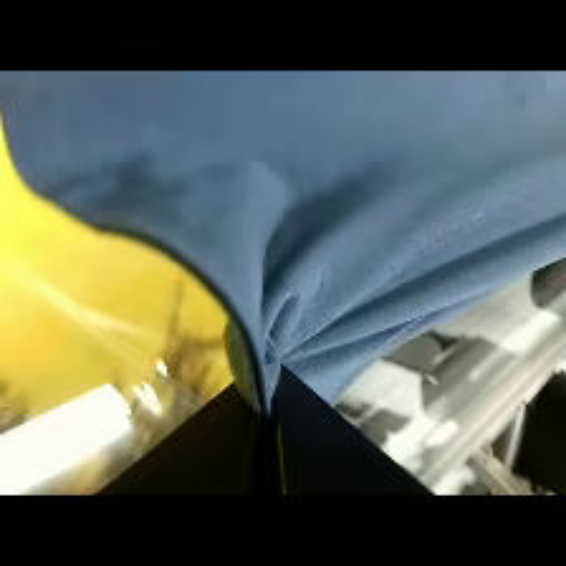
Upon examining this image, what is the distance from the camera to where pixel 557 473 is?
0.726 metres

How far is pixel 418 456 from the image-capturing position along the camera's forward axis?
59.4cm

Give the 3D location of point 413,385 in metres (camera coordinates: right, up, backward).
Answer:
(0.134, -0.083, -0.546)

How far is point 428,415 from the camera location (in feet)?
1.919

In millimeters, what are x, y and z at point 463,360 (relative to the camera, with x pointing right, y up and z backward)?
(199, -67, -604)

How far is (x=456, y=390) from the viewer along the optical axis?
61.4cm

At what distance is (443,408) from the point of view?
604 mm

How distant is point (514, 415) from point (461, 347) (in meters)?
0.181

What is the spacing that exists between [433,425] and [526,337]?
0.179 meters

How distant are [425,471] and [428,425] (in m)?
0.057

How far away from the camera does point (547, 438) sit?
0.735m

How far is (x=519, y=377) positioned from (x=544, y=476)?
131mm

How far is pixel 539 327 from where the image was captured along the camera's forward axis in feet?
2.292

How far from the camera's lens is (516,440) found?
73.3 centimetres

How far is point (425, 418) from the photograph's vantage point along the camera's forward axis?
581 millimetres

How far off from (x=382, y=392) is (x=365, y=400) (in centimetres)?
2.4

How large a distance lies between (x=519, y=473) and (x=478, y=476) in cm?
14.8

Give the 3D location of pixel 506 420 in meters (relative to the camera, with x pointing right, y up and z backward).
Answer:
(0.278, -0.146, -0.693)
